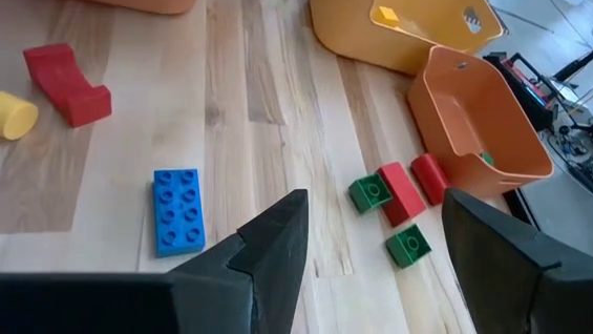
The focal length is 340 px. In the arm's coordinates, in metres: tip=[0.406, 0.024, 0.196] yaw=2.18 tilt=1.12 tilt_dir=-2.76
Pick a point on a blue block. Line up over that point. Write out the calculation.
Blue block: at (178, 212)
Spot straight below the gripper: (240, 332)
Gap right in the image ≈ -0.066 m
Gap up in the image ≈ 0.070 m
Image right, in the arm's axes = (cos(yaw), sin(yaw)) = (cos(2.18), sin(2.18)) = (-0.572, 0.820)
Image up, in the arm's axes = (-sin(yaw), cos(yaw)) = (-0.820, -0.572)
Move = gap right × image right + gap up × image up = -0.066 × (-0.572, 0.820) + 0.070 × (-0.820, -0.572) = (-0.020, -0.094) m
Goal = tip + move = (0.406, 0.024) + (-0.020, -0.094) = (0.386, -0.070) m
Length of the move = √((-0.020)² + (-0.094)²) = 0.096 m
Already lined up (within 0.02 m)? 0.096 ≥ 0.02, so no
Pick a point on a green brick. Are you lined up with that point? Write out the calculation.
Green brick: at (409, 248)
Spot straight below the gripper: (240, 332)
Gap right in the image ≈ 0.145 m
Gap up in the image ≈ 0.084 m
Image right, in the arm's axes = (cos(yaw), sin(yaw)) = (cos(2.18), sin(2.18)) = (-0.572, 0.820)
Image up, in the arm's axes = (-sin(yaw), cos(yaw)) = (-0.820, -0.572)
Move = gap right × image right + gap up × image up = 0.145 × (-0.572, 0.820) + 0.084 × (-0.820, -0.572) = (-0.152, 0.071) m
Goal = tip + move = (0.406, 0.024) + (-0.152, 0.071) = (0.254, 0.095) m
Length of the move = √((-0.152)² + 0.071²) = 0.168 m
Lined up (within 0.02 m)? 0.168 ≥ 0.02, so no
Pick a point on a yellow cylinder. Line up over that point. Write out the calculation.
Yellow cylinder: at (17, 109)
Spot straight below the gripper: (240, 332)
Gap right in the image ≈ -0.185 m
Gap up in the image ≈ 0.112 m
Image right, in the arm's axes = (cos(yaw), sin(yaw)) = (cos(2.18), sin(2.18)) = (-0.572, 0.820)
Image up, in the arm's axes = (-sin(yaw), cos(yaw)) = (-0.820, -0.572)
Move = gap right × image right + gap up × image up = -0.185 × (-0.572, 0.820) + 0.112 × (-0.820, -0.572) = (0.014, -0.216) m
Goal = tip + move = (0.406, 0.024) + (0.014, -0.216) = (0.420, -0.192) m
Length of the move = √(0.014² + (-0.216)²) = 0.216 m
Already lined up (within 0.02 m)? 0.216 ≥ 0.02, so no
